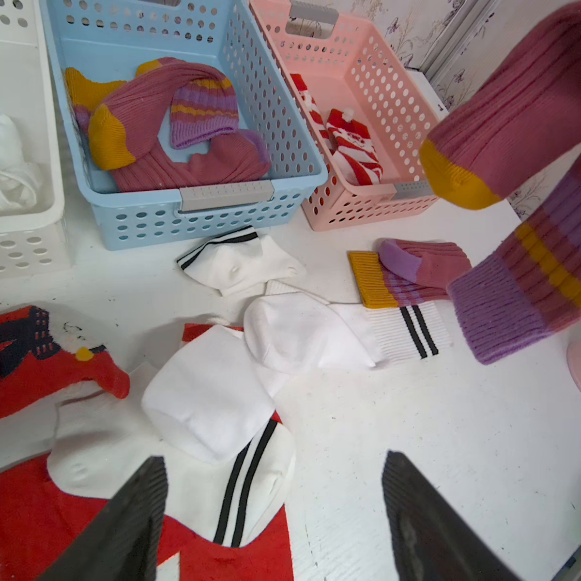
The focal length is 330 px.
[request] Which would a lidar pulse from the camera bounce back from sooner: the white sock at (x=207, y=404) or the red Santa sock at (x=365, y=172)? Return JSON.
[reply] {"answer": "the white sock"}
[request] After rotating the picture half a turn, is the red Santa sock at (x=365, y=172) on the left or right of the white sock at (x=207, y=404)? Return JSON.
[reply] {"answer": "left"}
[request] If a cloth is pulled across the picture starting from the left edge, which gets covered first: the red Santa sock at (x=365, y=172) or the white sock at (x=207, y=404)? Return JSON.
[reply] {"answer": "the white sock"}
[request] For a time-of-flight sensor at the lens, would the white sock at (x=207, y=404) or the red Santa sock at (x=365, y=172) return its echo earlier? Answer the red Santa sock at (x=365, y=172) or the white sock at (x=207, y=404). Return JSON.
[reply] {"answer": "the white sock"}
